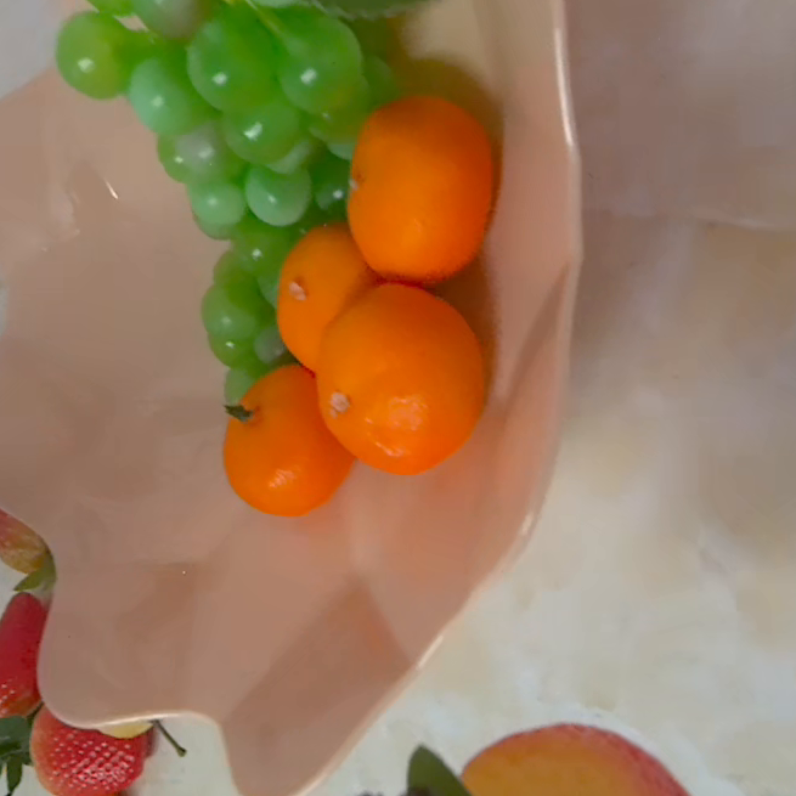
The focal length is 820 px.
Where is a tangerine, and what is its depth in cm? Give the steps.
Pixel: (421, 156)
Edges: (351, 181), (493, 197)
Apparent size = √((493 − 351)² + (197 − 181)²) = 143 px
Physical size ≈ 3.5 cm
Depth = focal length × physical size ÷ apparent size = 820 × 3.5 ÷ 143 = 20.1 cm
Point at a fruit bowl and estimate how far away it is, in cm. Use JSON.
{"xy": [235, 616], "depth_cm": 24.9}
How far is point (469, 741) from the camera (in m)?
0.23
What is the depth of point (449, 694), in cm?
23.8
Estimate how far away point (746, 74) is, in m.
0.19
